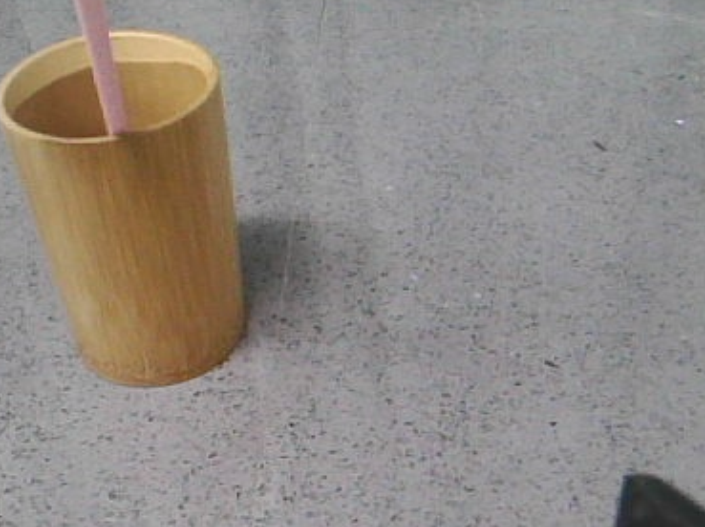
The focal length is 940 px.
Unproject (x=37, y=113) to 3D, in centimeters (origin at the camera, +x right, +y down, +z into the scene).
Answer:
(-12.1, -5.8, 35.9)

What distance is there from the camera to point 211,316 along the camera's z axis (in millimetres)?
396

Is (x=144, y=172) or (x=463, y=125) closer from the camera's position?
(x=144, y=172)

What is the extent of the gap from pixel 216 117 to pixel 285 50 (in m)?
0.292

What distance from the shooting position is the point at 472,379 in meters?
0.410

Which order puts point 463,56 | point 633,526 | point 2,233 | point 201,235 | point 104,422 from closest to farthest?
point 633,526, point 201,235, point 104,422, point 2,233, point 463,56

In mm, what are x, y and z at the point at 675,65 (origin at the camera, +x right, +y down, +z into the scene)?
(201, -123, 607)

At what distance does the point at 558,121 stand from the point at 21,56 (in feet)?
1.158

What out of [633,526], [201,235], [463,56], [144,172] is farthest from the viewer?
[463,56]

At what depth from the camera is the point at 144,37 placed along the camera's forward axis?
14.66 inches

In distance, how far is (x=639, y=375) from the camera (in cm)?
41.1

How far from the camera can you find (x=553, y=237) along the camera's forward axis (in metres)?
0.483

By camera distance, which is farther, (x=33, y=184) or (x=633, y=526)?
(x=33, y=184)

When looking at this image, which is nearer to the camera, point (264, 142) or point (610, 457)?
point (610, 457)

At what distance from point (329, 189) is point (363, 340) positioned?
117 millimetres

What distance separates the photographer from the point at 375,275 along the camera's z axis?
46.1 centimetres

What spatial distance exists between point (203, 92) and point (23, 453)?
166 mm

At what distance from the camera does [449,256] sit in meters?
0.472

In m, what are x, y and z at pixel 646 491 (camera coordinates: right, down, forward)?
(0.034, 0.026, 0.109)

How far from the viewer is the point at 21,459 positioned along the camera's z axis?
37.7cm

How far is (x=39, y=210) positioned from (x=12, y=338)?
104 millimetres

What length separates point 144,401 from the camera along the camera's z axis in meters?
0.400

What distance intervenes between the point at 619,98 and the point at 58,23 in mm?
382
